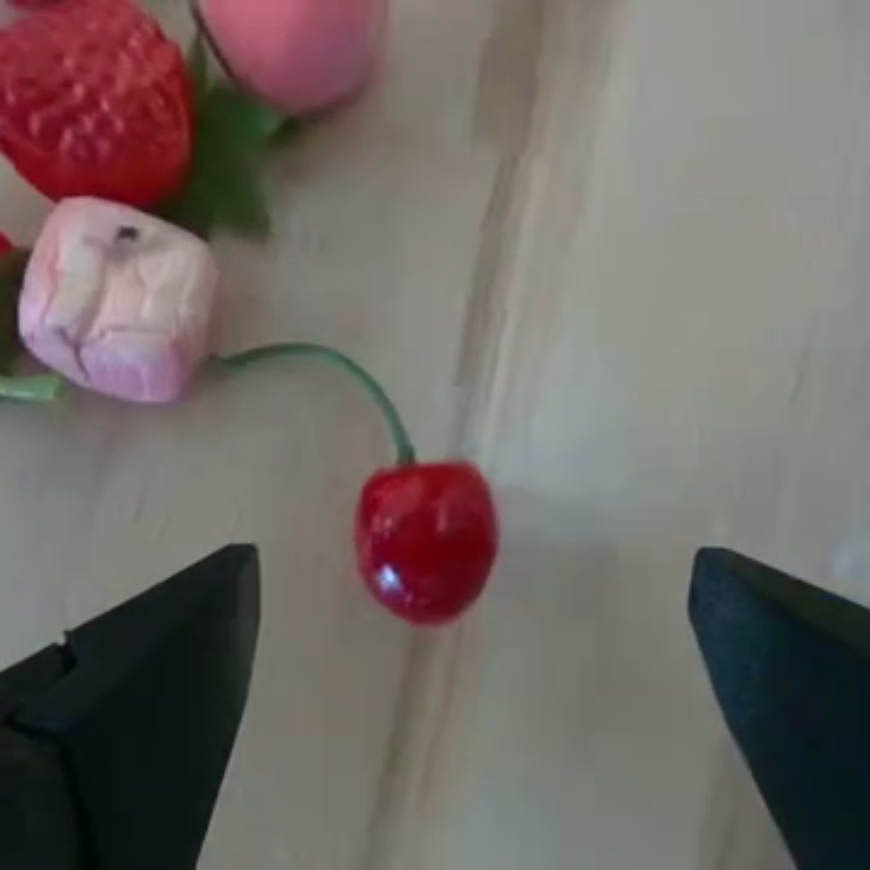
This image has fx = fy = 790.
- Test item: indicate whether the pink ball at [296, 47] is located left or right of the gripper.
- Left
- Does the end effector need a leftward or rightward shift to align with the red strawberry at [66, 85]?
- Left
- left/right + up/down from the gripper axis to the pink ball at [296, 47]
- 2.7 centimetres left, 7.1 centimetres up
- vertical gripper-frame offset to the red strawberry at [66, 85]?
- 6.5 centimetres up
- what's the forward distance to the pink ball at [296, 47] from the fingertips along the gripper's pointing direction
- 3.2 centimetres
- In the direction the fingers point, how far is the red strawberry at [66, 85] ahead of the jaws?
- 2.1 centimetres
